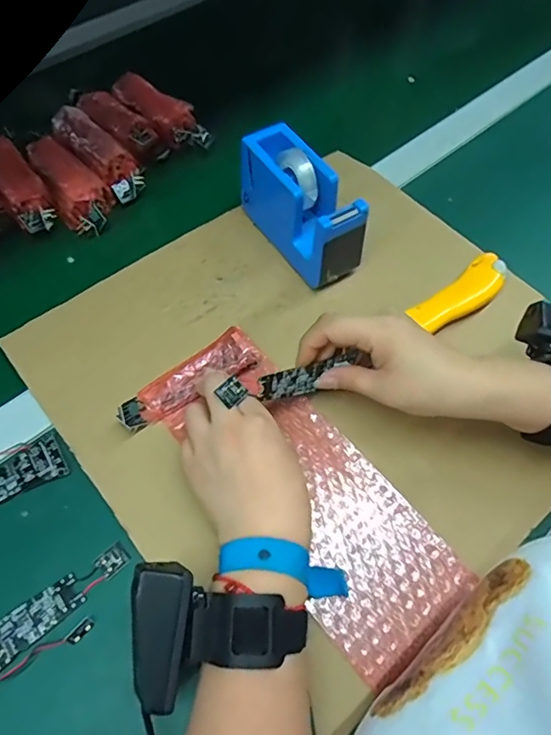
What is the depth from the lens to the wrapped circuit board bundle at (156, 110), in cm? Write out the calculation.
Edges: (124, 74), (205, 149)
Physical size across the view ~ 12.2 cm
Size in pixels = sqrt((205 - 124)**2 + (149 - 74)**2) = 110 px
Focal length ~ 490 px
Depth = focal length * physical size / size in pixels = 490 * 12.2 / 110 = 54.3 cm
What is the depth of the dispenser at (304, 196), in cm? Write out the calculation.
Edges: (242, 138), (356, 268)
Physical size across the view ~ 15.3 cm
Size in pixels = sqrt((356 - 242)**2 + (268 - 138)**2) = 173 px
Depth = focal length * physical size / size in pixels = 490 * 15.3 / 173 = 43.3 cm
